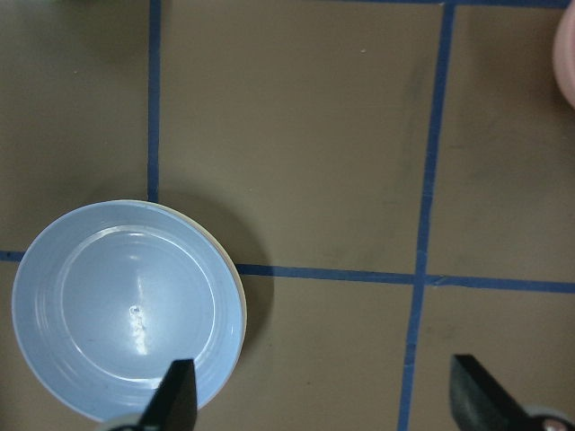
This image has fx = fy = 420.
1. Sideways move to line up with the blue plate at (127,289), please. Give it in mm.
168 mm left.
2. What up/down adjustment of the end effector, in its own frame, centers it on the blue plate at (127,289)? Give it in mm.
40 mm down.
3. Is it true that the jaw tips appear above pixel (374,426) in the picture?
Yes.
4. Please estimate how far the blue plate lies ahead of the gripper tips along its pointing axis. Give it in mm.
237 mm.
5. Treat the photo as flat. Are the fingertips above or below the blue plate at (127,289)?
Below.
